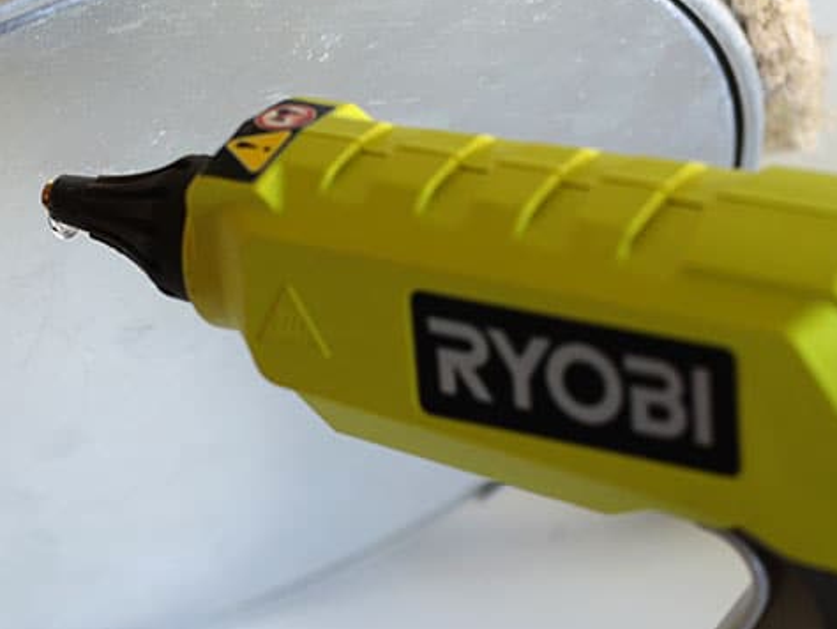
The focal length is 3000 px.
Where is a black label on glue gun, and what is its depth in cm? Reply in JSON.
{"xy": [576, 382], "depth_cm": 45.9}
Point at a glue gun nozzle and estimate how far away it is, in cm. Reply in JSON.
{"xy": [131, 218], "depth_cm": 50.3}
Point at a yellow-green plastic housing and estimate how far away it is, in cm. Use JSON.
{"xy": [820, 377], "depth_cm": 43.3}
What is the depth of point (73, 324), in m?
0.618
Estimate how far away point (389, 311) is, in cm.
47.4
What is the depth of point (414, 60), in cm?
59.1
